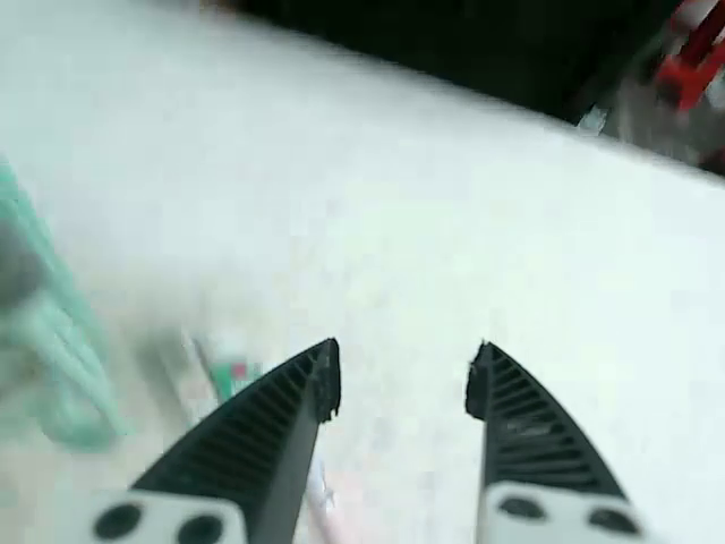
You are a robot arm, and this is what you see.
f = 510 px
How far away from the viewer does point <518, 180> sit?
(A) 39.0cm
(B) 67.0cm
(A) 39.0cm
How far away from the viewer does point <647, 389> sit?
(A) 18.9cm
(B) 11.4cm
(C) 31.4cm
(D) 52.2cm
(C) 31.4cm
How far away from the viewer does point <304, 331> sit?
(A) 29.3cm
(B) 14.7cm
(A) 29.3cm
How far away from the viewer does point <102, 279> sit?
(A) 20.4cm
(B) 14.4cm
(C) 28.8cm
(C) 28.8cm
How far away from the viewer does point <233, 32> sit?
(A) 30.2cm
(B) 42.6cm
(B) 42.6cm
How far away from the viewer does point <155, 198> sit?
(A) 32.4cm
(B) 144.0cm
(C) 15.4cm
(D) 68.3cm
(A) 32.4cm
